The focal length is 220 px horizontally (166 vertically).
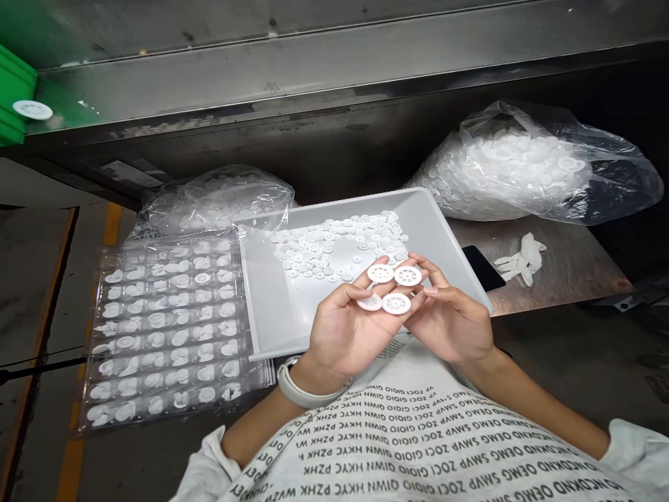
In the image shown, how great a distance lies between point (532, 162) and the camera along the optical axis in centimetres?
37.6

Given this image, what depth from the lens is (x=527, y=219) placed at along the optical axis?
0.59 metres

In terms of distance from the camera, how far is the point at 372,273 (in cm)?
24.1

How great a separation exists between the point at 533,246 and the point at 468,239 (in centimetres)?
14.9

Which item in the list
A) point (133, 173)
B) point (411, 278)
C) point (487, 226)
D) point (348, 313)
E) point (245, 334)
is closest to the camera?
point (348, 313)

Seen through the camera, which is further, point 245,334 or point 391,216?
point 391,216

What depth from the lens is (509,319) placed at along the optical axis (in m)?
1.17

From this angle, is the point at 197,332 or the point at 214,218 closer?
the point at 197,332

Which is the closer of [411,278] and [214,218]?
[411,278]

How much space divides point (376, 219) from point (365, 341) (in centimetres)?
46.4

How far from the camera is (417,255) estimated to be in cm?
25.2

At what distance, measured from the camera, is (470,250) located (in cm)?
52.9

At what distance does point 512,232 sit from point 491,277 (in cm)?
19.7

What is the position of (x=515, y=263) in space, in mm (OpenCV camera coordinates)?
(455, 41, 545)

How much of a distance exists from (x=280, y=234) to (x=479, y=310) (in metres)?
0.52

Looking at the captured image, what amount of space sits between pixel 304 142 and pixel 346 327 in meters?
0.52

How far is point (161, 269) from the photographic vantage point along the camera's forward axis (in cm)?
51.8

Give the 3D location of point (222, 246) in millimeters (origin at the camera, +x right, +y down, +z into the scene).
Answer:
(-260, -14, 531)

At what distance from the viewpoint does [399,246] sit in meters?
0.58

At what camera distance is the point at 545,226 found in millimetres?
571

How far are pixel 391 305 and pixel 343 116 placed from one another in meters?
0.48

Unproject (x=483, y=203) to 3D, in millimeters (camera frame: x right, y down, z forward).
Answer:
(313, -132, 454)

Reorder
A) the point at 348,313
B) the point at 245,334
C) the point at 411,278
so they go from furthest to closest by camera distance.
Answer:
1. the point at 245,334
2. the point at 411,278
3. the point at 348,313
